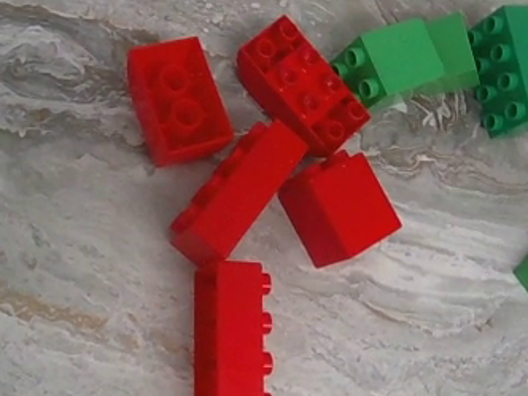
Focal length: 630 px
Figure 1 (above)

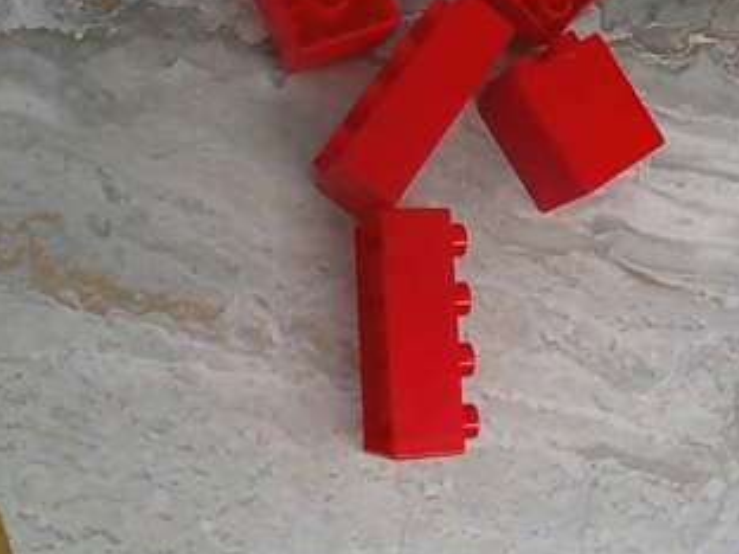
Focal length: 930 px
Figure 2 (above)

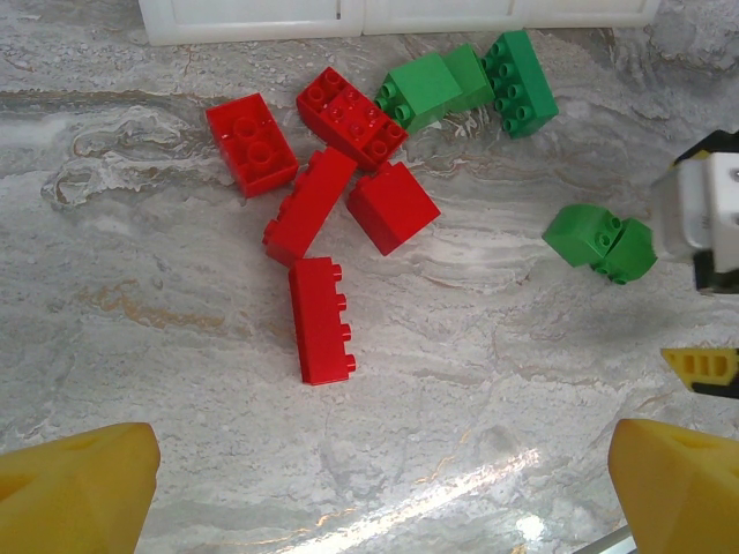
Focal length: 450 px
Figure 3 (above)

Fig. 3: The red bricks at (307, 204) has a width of 2.2 centimetres.
